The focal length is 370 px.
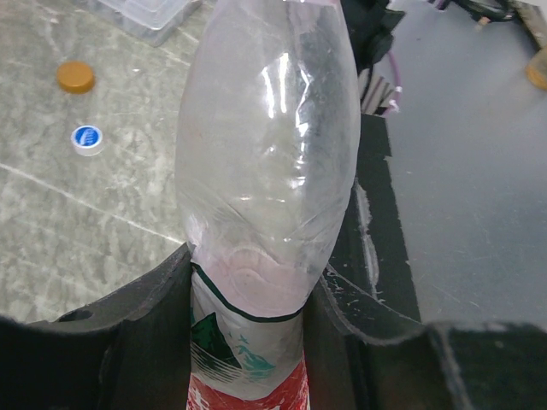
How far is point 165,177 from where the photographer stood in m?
0.405

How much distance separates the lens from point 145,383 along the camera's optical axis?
8.3 cm

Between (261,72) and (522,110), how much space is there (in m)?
0.705

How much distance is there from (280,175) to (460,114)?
586mm

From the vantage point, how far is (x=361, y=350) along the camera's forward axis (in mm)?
55

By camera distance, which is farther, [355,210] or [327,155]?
[355,210]

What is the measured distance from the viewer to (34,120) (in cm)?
39.4

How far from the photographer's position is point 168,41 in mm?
492

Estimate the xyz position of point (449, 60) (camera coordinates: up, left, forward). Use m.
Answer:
(0.250, -0.303, 0.637)

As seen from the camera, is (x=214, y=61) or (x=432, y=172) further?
(x=432, y=172)

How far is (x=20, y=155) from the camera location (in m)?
0.372

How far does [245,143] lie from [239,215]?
1.9cm

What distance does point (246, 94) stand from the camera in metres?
0.091

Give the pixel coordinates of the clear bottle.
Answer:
(266, 145)

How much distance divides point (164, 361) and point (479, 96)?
67.6 cm

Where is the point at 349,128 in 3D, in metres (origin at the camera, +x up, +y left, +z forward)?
(0.020, -0.020, 0.099)

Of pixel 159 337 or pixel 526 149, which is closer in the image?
pixel 159 337

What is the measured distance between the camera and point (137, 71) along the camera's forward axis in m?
0.457
